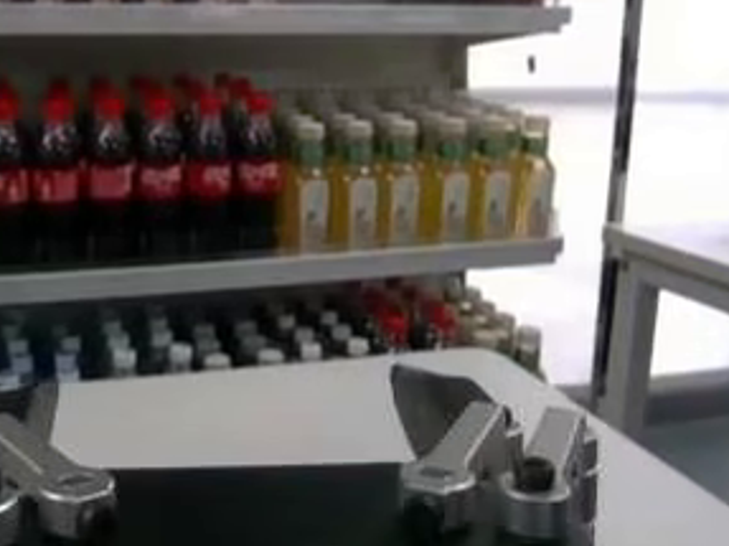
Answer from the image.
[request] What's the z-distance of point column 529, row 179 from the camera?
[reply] Approx. 4.4 ft.
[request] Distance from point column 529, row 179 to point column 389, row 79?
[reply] Approx. 1.3 ft.
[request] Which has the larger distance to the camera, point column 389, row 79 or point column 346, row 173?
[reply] Point column 389, row 79.
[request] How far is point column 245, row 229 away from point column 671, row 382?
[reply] Approx. 5.3 ft.
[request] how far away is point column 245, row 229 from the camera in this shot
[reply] Approx. 3.9 ft.
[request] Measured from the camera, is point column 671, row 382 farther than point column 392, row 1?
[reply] Yes.
